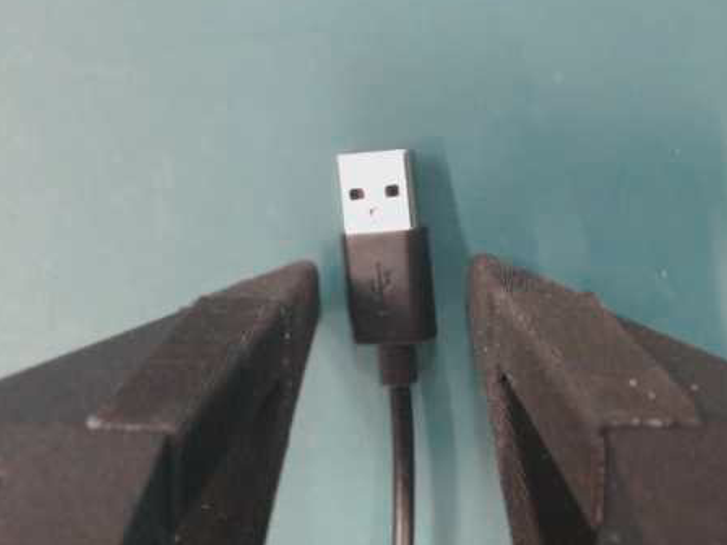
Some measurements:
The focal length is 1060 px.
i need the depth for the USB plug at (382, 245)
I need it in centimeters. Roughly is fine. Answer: About 16 cm from the camera.
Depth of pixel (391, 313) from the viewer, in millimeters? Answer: Depth: 162 mm.
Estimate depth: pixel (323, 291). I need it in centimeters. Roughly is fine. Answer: Looks like 16 cm.
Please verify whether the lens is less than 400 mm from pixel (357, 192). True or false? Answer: true
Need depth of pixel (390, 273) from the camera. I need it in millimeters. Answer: It's 162 mm away.
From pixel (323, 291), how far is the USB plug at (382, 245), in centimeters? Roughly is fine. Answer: About 1 cm.
